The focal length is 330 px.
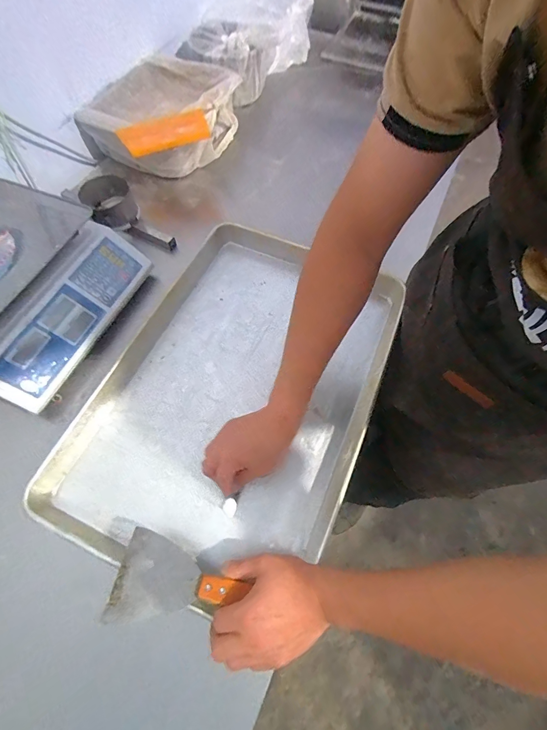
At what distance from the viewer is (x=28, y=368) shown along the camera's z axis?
1.708ft

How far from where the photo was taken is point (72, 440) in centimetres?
50.5

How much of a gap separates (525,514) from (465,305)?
142.6 centimetres

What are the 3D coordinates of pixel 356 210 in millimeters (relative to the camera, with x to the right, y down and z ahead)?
(94, -177, 382)

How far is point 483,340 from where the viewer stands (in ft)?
1.33

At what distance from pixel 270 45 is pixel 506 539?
1854 mm

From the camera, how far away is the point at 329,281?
0.42 m

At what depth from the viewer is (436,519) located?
1.25 m

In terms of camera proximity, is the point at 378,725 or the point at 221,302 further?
the point at 378,725

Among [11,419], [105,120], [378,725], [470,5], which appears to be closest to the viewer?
[470,5]

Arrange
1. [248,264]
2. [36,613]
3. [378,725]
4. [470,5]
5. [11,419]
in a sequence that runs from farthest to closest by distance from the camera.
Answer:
1. [378,725]
2. [248,264]
3. [11,419]
4. [36,613]
5. [470,5]

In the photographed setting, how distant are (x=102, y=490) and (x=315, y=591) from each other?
1.099ft

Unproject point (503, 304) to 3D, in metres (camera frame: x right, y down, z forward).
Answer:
(0.245, -0.064, 0.357)

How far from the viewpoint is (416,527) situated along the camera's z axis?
1225mm

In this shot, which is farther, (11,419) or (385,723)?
(385,723)

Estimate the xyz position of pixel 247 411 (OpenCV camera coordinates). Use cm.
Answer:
(-4.4, 7.8, 56.5)

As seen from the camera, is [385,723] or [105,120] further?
[385,723]

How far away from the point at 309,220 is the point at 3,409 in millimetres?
700

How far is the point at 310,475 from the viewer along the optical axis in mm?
511

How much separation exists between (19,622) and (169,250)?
0.65m

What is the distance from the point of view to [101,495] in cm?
49.5

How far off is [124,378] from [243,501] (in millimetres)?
288

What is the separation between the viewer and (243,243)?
711 mm
